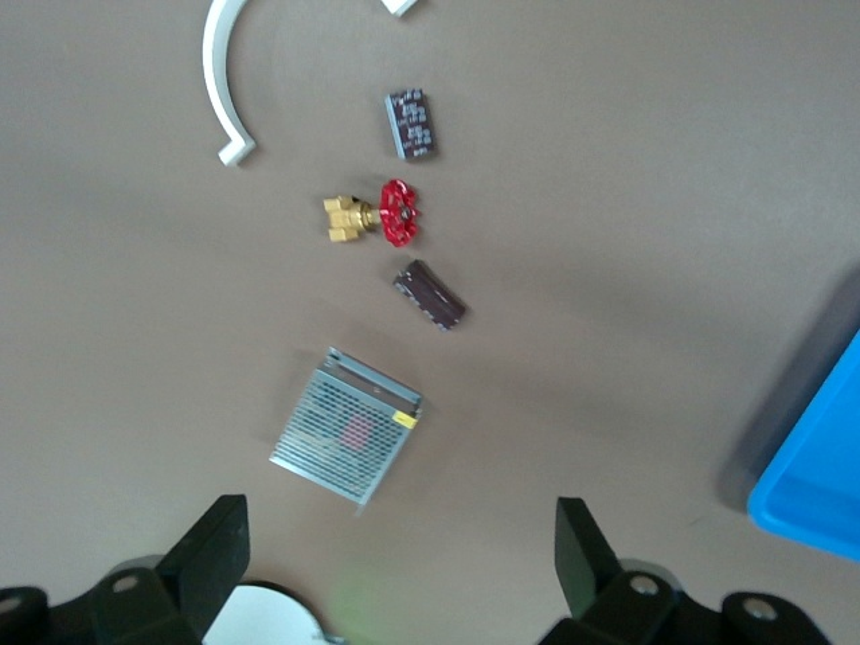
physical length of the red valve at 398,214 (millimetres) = 50
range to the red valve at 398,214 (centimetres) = 40.1
